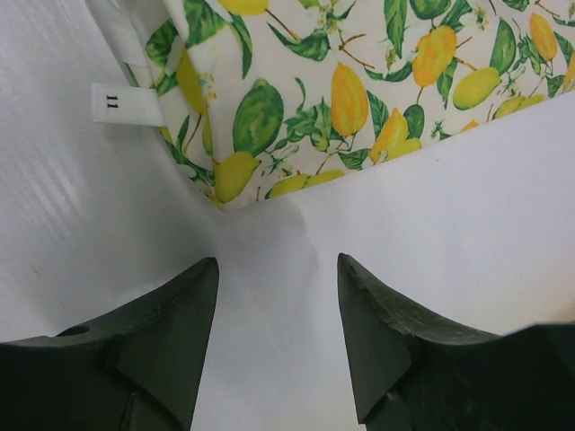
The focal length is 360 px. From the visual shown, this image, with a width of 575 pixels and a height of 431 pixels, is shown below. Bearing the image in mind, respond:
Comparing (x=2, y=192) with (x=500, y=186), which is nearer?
(x=2, y=192)

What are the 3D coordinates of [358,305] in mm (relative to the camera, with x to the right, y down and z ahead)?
(20, 26, 104)

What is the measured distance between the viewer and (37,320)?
132 mm

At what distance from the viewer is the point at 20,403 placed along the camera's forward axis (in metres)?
0.045

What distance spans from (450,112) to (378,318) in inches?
4.41

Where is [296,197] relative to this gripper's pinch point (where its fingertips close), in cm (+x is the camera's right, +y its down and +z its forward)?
(0.9, -2.8, 0.7)

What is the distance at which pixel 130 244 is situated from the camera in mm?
136

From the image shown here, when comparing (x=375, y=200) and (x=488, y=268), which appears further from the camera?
(x=488, y=268)

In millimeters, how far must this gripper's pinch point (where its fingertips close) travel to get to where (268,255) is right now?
13

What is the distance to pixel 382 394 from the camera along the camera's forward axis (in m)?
0.078

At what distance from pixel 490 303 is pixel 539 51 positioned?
0.523ft

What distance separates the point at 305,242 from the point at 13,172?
114 mm

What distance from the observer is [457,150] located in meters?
0.182

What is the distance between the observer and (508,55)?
15.2 centimetres

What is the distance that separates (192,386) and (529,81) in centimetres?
19.6

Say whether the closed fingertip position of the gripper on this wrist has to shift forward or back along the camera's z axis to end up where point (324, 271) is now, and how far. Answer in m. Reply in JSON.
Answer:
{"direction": "forward", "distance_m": 0.028}

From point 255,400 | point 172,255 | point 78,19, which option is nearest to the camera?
point 78,19

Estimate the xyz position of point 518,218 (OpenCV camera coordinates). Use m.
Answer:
(0.145, 0.000, 0.222)

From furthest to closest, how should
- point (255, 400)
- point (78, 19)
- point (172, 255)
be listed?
point (255, 400)
point (172, 255)
point (78, 19)

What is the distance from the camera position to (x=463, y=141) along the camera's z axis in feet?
0.594

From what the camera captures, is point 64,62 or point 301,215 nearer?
point 64,62

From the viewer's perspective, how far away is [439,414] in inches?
2.18

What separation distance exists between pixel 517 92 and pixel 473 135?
0.027m

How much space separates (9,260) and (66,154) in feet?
0.140

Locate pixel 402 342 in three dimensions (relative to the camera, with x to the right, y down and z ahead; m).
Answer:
(0.020, 0.022, 0.063)

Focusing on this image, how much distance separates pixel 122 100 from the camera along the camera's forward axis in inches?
4.34

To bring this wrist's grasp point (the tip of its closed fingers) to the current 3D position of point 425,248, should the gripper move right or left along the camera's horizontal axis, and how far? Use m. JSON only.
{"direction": "right", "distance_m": 0.082}
